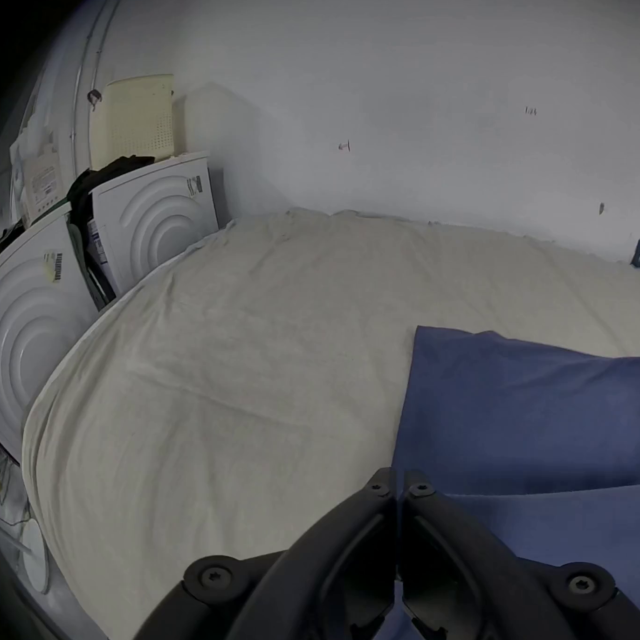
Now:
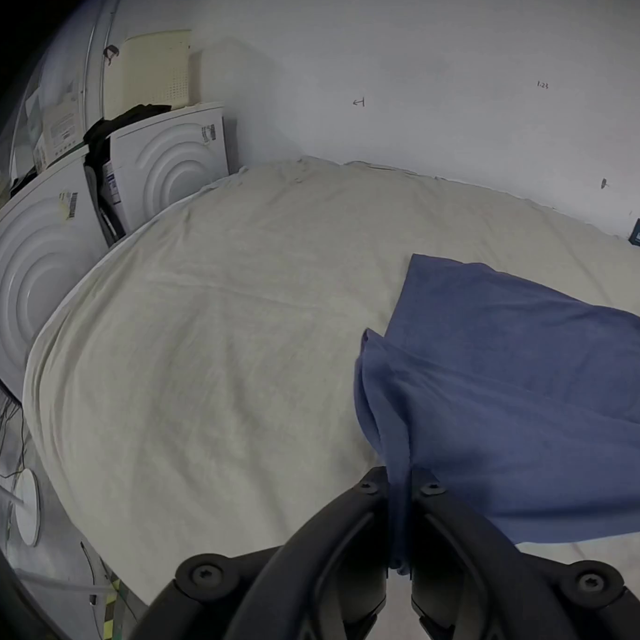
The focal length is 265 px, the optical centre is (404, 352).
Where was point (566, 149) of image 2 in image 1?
[560, 176]
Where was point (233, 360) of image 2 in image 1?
[219, 493]
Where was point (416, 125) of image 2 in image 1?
[403, 166]
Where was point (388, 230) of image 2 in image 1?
[381, 305]
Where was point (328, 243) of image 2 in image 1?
[314, 329]
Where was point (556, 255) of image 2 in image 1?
[568, 306]
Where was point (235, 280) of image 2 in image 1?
[214, 382]
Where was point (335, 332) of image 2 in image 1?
[327, 460]
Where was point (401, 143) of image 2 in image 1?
[390, 187]
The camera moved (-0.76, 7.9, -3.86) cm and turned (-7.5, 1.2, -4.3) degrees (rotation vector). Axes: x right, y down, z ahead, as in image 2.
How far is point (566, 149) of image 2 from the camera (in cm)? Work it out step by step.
Match in image 1: (560, 176)
Lens distortion: too large to triangulate
Estimated depth ≈ 66.3 cm
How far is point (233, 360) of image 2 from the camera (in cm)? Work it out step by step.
Match in image 1: (219, 493)
Lens distortion: too large to triangulate
Estimated depth ≈ 22.0 cm
